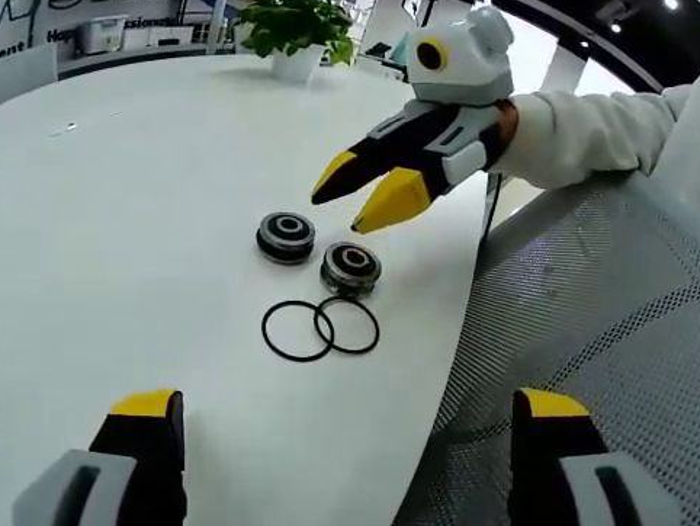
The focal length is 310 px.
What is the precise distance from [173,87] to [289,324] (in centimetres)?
66.8

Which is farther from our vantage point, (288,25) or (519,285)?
(288,25)

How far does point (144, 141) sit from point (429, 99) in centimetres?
34.7

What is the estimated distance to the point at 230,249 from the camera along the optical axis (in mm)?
217

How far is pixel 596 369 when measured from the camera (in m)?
0.13

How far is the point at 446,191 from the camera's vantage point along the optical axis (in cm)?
18.9

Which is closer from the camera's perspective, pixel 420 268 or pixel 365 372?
pixel 365 372

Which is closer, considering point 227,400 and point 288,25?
point 227,400

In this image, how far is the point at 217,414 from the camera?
129 mm

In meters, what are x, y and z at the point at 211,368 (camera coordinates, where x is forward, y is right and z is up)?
(0.147, -0.075, -0.057)

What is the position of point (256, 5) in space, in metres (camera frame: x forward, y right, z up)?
(0.609, -0.273, 0.724)

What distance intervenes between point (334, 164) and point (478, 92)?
11.8 centimetres

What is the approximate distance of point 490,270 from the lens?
12.30 inches

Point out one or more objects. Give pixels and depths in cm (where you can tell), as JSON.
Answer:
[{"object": "potted plant", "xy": [291, 23], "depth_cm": 63.5}, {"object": "mesh chair", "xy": [599, 339]}]

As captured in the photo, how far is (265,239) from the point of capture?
21.0cm

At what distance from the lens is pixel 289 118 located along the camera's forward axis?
48.5 centimetres

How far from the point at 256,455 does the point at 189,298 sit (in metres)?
0.10

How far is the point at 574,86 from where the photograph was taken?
143.31 inches
